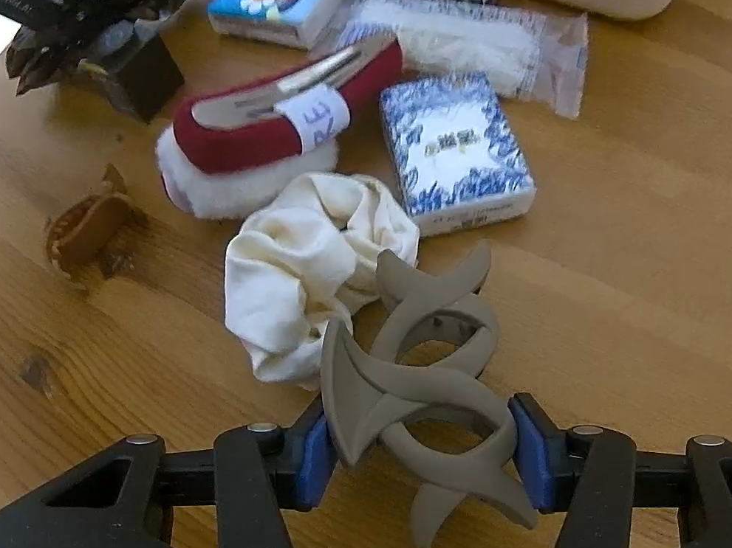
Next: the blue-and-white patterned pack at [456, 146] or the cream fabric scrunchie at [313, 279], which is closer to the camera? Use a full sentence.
In the comparison between the blue-and-white patterned pack at [456, 146] and the cream fabric scrunchie at [313, 279], the closer to the camera is the cream fabric scrunchie.
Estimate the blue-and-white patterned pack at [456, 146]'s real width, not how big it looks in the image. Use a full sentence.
The real width of the blue-and-white patterned pack at [456, 146] is roughly 4.8 cm.
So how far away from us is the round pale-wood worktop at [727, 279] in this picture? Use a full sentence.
Seen from the camera, the round pale-wood worktop at [727, 279] lies at a depth of 20.3 cm.
